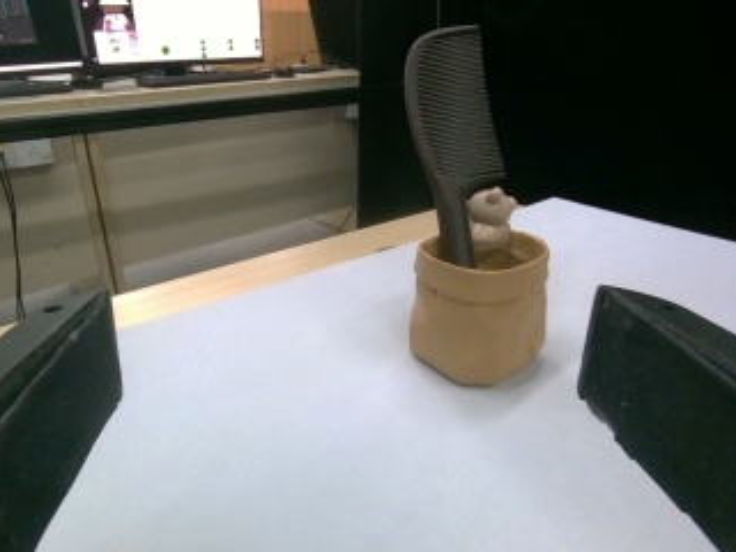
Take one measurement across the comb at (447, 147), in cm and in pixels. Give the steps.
True size ~ 5.0 cm
Endpoints: (418, 153), (495, 139)
Size in pixels = sqrt((495 - 418)**2 + (153 - 139)**2) = 78 px
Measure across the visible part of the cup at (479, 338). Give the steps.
True size ~ 8.7 cm
Endpoints: (479, 251), (479, 385)
Size in pixels = 385 - 251 = 134 px
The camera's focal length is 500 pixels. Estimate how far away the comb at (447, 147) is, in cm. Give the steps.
Distance = focal length * true size / size in pixels = 500 * 5.0 / 78 = 32.1 cm
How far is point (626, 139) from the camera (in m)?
0.87
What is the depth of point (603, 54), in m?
0.88
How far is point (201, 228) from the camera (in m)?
1.58
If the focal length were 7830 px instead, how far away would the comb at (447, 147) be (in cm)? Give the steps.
Distance = focal length * true size / size in pixels = 7830 * 5.0 / 78 = 501.9 cm
